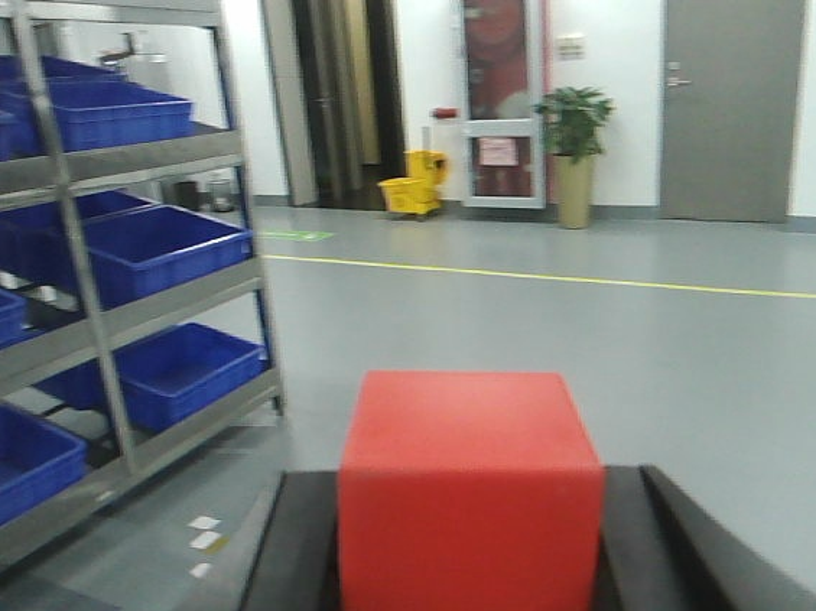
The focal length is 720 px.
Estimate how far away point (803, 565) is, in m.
1.603
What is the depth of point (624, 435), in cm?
218.4
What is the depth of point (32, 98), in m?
1.597
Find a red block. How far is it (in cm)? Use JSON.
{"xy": [471, 473], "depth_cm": 8.8}
